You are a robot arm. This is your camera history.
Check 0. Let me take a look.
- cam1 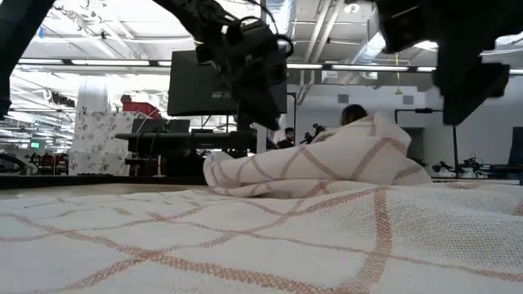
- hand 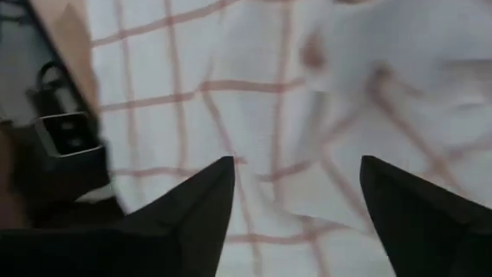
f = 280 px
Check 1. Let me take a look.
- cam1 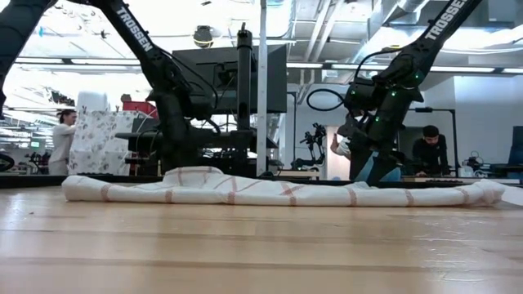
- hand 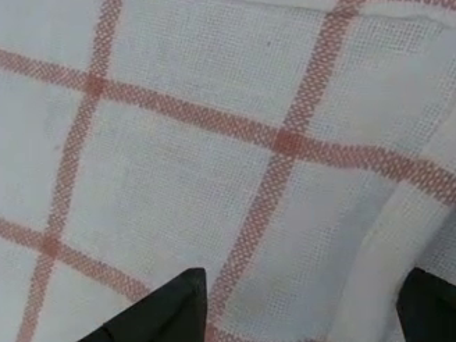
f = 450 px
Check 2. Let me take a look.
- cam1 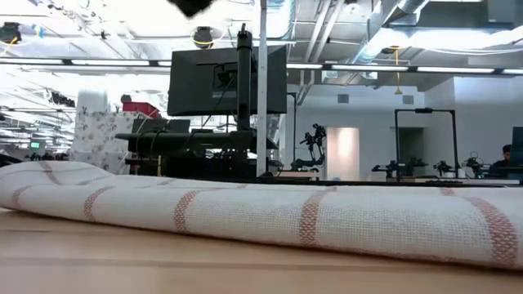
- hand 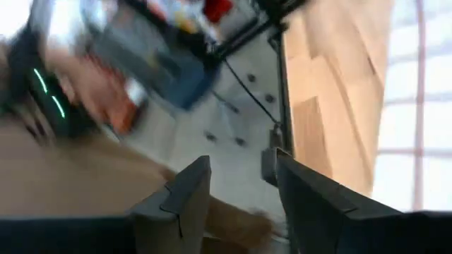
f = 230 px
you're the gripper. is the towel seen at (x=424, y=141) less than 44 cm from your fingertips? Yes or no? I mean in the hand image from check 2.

Yes.

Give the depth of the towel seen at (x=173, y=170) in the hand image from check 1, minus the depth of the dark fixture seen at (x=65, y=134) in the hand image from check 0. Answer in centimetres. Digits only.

-13.4

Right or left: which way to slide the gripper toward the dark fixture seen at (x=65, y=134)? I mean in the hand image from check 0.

left

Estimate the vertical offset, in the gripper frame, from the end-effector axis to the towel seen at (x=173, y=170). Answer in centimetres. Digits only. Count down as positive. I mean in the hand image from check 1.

-2.0

